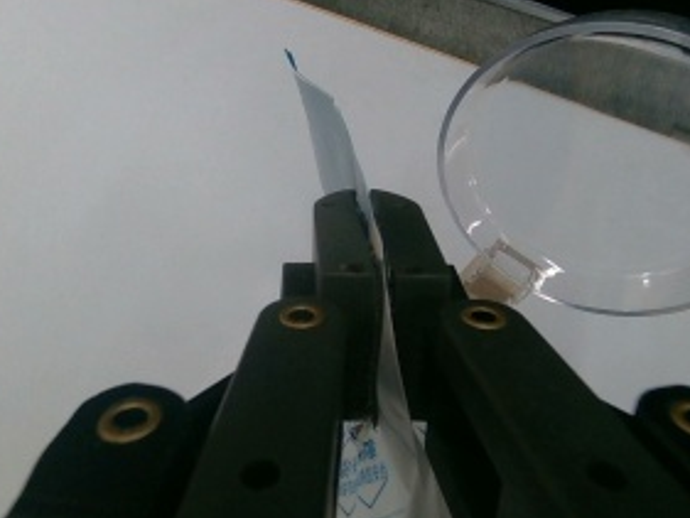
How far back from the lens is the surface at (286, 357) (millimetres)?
70 mm or so.
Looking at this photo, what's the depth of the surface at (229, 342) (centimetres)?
I'd estimate 24.9 cm.
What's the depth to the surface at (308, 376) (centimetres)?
Approximately 6.7 cm.
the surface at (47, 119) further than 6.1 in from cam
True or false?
true
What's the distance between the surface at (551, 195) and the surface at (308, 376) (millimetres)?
The distance is about 287 mm.
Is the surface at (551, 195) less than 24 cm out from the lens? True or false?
false
